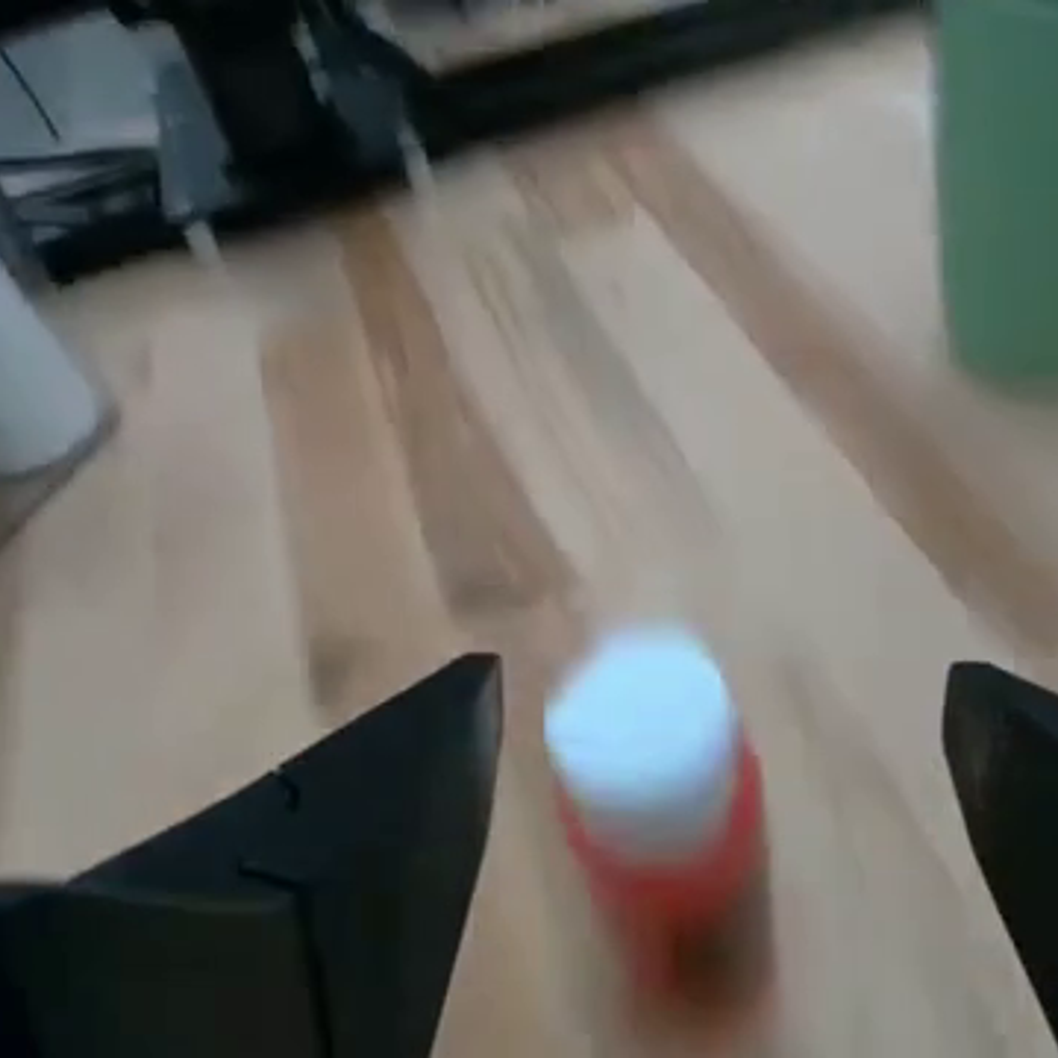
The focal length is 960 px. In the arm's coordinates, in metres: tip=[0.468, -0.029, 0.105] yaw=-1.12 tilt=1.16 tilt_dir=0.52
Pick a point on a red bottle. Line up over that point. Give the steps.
Red bottle: pixel (659, 794)
Spot straight below the gripper: (778, 1054)
Error right in the picture ≈ -0.011 m
Error up in the picture ≈ 0.003 m
Picture right, in the arm's axes = (cos(yaw), sin(yaw)) = (cos(-1.12), sin(-1.12)) = (0.436, -0.900)
Picture up, in the arm's axes = (-sin(yaw), cos(yaw)) = (0.900, 0.436)
Move = error right · picture right + error up · picture up = -0.011 · (0.436, -0.900) + 0.003 · (0.900, 0.436) = (-0.002, 0.011) m
Target = tip + move = (0.468, -0.029) + (-0.002, 0.011) = (0.466, -0.018) m
Distance to move = √((-0.002)² + 0.011²) = 0.011 m
Lined up already (within 0.02 m)? 0.011 < 0.02, so yes
